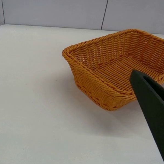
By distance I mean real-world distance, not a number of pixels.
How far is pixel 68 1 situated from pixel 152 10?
31.3 centimetres

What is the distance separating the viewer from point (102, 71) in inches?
19.74

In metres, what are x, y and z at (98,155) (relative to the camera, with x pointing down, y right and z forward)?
(0.128, 0.028, 0.313)

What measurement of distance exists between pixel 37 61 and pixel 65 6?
10.74 inches

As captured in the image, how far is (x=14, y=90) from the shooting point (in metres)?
0.39

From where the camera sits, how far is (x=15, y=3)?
23.93 inches

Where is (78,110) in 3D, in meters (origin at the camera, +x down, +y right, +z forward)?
(0.061, -0.008, 0.383)

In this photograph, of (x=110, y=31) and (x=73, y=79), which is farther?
(x=110, y=31)

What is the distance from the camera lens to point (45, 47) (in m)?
0.55

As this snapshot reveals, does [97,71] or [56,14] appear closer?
[97,71]

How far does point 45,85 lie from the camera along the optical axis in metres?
0.42

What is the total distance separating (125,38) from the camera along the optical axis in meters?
0.56

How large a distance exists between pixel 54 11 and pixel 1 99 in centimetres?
42.1

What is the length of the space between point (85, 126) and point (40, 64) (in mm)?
224

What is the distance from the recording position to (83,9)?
0.66 metres

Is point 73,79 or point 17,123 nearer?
point 17,123

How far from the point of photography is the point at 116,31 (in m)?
0.74
